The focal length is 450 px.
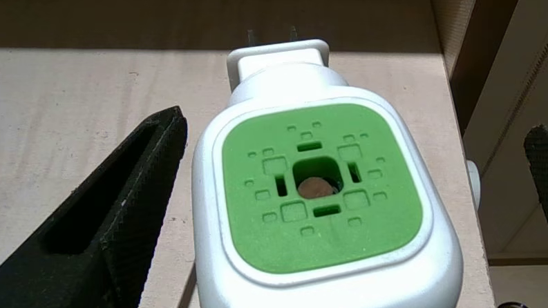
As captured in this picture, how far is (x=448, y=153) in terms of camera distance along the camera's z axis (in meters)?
0.18

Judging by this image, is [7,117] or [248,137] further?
[7,117]

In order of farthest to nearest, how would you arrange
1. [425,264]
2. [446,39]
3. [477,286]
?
[446,39] → [477,286] → [425,264]

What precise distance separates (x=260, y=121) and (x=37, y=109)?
16.9cm

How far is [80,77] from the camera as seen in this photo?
9.19 inches

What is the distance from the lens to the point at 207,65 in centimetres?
22.9

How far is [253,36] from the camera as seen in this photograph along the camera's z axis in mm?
239

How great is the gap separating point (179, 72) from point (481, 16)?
14.3 cm

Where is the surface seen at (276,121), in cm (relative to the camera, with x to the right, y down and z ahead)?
(0.1, -0.7, 9.3)

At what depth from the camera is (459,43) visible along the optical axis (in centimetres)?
19.0

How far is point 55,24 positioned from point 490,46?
232 mm

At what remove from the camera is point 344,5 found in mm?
247

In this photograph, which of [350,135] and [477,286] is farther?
[477,286]

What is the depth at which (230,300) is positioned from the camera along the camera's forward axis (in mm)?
75

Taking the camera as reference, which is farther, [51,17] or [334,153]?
[51,17]

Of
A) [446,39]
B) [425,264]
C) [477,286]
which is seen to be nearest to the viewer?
[425,264]

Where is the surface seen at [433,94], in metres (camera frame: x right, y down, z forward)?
(0.074, -0.027, 0.200)

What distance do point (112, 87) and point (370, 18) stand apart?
0.452ft

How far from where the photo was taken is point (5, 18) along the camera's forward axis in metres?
0.27

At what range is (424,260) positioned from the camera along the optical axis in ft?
0.24

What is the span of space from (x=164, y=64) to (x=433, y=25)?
0.465 feet

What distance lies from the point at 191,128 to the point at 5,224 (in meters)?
0.08

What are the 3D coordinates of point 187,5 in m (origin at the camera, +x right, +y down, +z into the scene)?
(-0.049, -0.085, 0.262)
